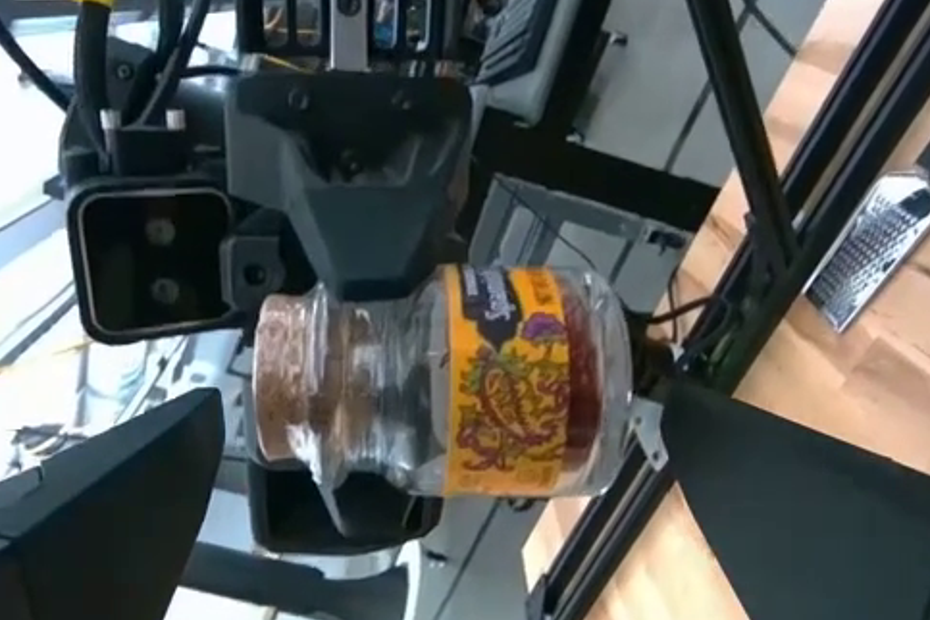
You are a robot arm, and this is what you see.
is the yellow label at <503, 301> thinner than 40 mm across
yes
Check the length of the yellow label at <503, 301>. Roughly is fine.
36 mm
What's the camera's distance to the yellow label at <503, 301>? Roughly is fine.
97 mm
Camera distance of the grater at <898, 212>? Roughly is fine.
424 mm
